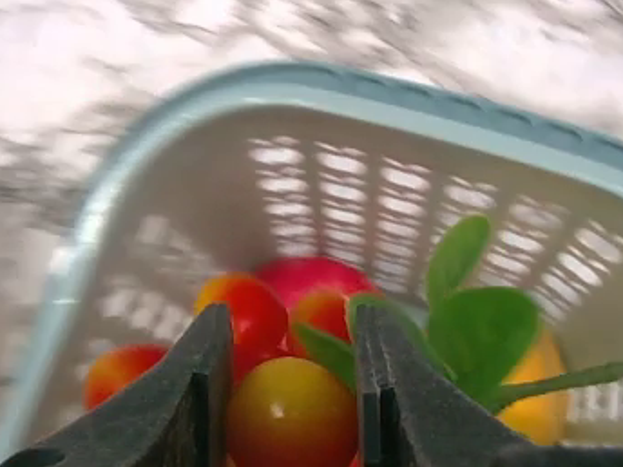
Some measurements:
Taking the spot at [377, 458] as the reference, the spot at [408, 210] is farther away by 7.0 inches.
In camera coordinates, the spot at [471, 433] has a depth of 3.2 inches.
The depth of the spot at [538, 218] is 9.2 inches.
